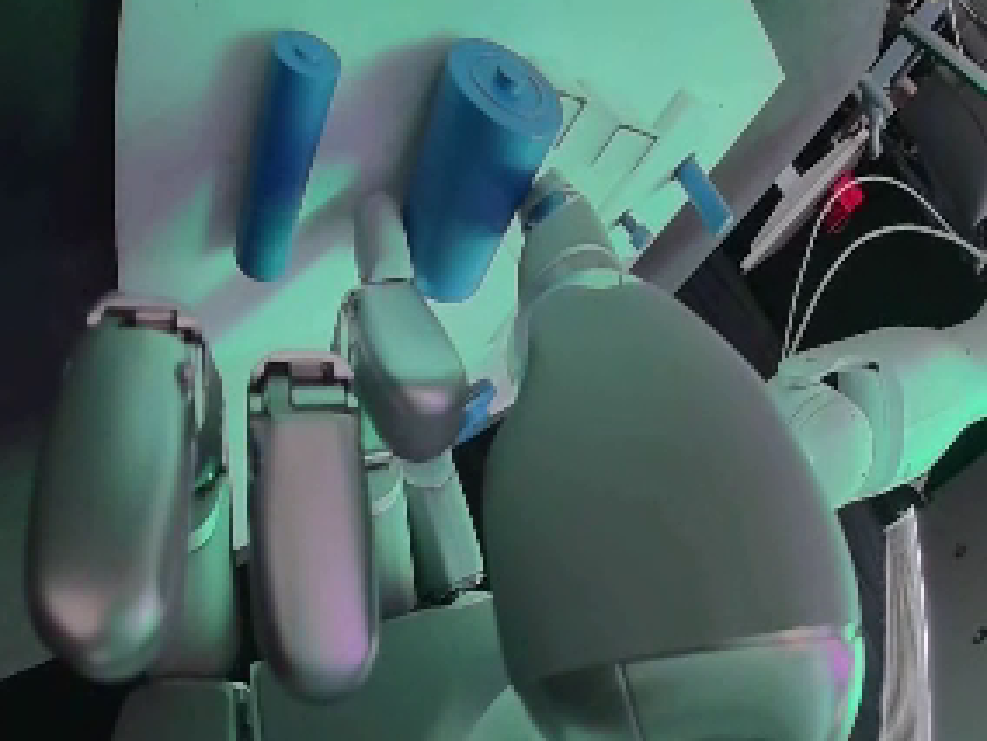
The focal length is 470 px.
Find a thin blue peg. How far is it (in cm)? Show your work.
Pixel: (279, 154)
Opposite edges: (261, 280), (309, 34)
Size in pixels = sqrt((309 - 261)^2 + (280 - 34)^2) = 251 px
True size: about 4.8 cm
Distance = focal length * true size / size in pixels = 470 * 4.8 / 251 = 9.0 cm
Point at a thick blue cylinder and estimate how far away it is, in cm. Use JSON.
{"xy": [474, 168], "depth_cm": 11.2}
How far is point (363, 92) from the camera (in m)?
0.11
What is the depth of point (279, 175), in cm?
9.0
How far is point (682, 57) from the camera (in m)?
0.19
